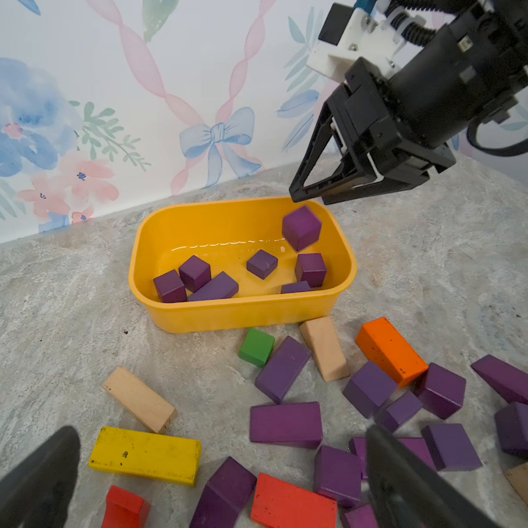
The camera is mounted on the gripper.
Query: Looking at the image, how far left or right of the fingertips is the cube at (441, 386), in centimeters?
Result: 19.2 cm to the right.
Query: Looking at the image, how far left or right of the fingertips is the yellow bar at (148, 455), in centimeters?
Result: 6.2 cm to the left.
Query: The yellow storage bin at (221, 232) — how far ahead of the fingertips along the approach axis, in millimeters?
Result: About 331 mm.
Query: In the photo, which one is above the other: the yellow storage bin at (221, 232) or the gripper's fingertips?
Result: The yellow storage bin at (221, 232).
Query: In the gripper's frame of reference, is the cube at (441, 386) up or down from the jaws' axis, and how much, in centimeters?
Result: 11.5 cm down.
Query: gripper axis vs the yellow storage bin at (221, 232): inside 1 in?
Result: No.
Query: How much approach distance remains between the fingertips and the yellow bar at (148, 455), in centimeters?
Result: About 9.1 cm.
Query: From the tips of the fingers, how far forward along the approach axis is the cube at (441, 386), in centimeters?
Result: About 12.5 cm.
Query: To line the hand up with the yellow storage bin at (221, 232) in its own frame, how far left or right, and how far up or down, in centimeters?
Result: 0.2 cm to the left and 5.8 cm down.
